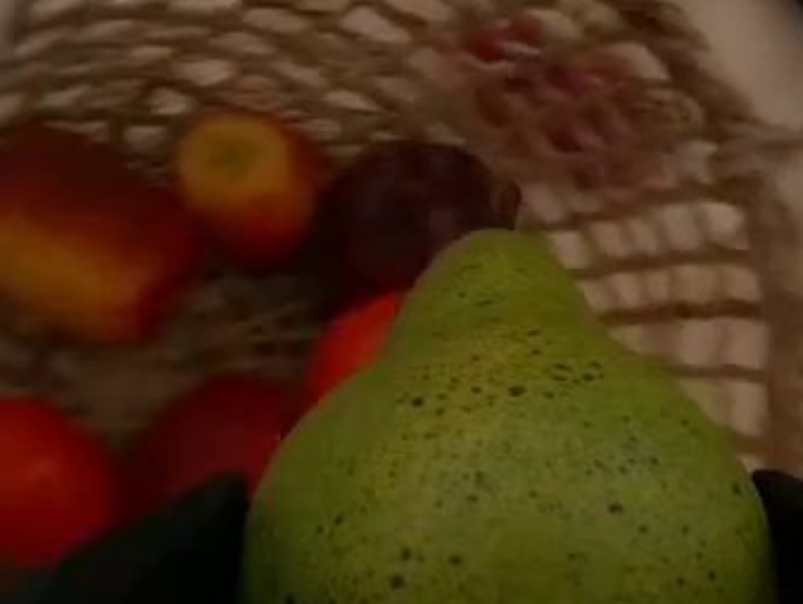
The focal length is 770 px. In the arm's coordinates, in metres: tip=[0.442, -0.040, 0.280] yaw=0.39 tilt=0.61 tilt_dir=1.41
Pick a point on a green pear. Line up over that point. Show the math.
Green pear: at (502, 529)
Going straight down, the gripper lands at: (509, 515)
Error right in the image ≈ -0.014 m
Error up in the image ≈ -0.002 m
Image right, in the arm's axes = (cos(yaw), sin(yaw)) = (cos(0.39), sin(0.39)) = (0.925, 0.380)
Image up, in the arm's axes = (-sin(yaw), cos(yaw)) = (-0.380, 0.925)
Move = error right * image right + error up * image up = -0.014 * (0.925, 0.380) + (-0.002) * (-0.380, 0.925) = (-0.012, -0.007) m
Target = tip + move = (0.442, -0.040) + (-0.012, -0.007) = (0.430, -0.047) m
Distance to move = sqrt((-0.012)^2 + (-0.007)^2) = 0.014 m
Lined up already (within 0.02 m)? 0.014 < 0.02, so yes
